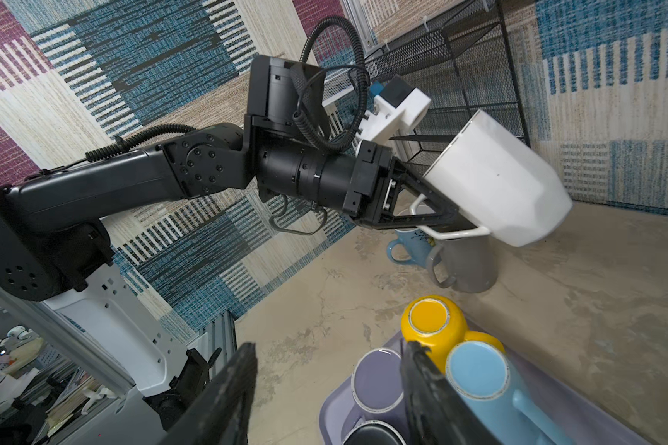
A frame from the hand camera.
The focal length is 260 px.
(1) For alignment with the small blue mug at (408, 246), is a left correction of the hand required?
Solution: nope
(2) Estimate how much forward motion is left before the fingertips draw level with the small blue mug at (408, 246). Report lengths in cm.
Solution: about 36.2 centimeters
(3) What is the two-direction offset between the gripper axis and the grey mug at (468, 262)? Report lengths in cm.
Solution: right by 22.4 centimeters, down by 16.9 centimeters
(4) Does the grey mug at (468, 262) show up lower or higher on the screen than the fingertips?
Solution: higher
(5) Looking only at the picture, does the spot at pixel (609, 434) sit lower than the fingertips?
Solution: yep
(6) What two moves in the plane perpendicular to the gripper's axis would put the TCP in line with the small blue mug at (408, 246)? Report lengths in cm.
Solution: right by 15.9 centimeters, down by 20.2 centimeters
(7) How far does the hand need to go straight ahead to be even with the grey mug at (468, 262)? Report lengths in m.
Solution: about 0.270 meters
